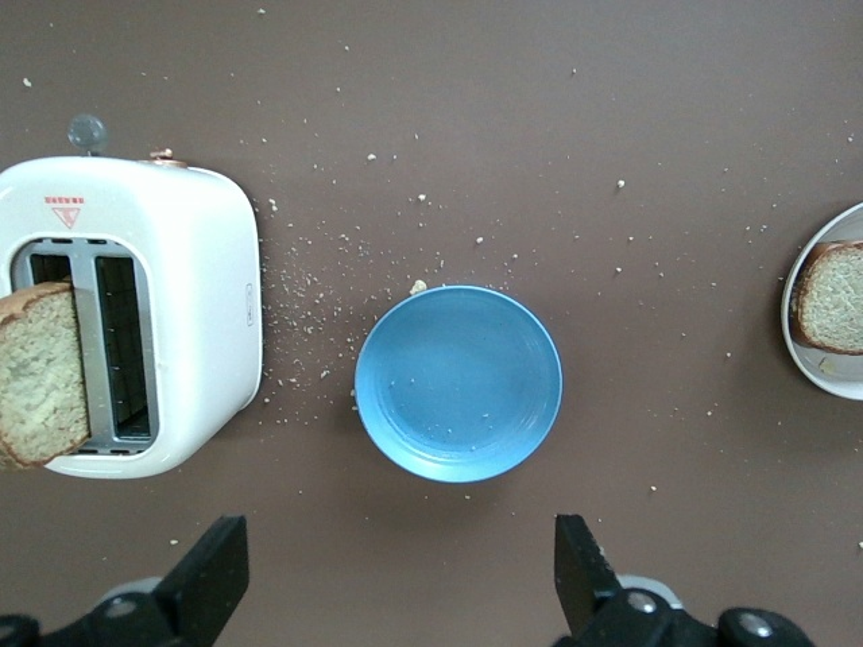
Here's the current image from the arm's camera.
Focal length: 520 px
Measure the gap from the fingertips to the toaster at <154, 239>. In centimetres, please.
26.6
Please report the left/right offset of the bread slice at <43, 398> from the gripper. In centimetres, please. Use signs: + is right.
-23.6
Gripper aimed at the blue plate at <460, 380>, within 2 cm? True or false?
false
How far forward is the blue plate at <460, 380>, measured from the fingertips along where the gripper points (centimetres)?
35.3
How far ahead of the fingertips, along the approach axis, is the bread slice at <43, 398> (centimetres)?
16.1
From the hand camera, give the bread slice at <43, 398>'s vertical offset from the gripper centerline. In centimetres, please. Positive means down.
-0.5
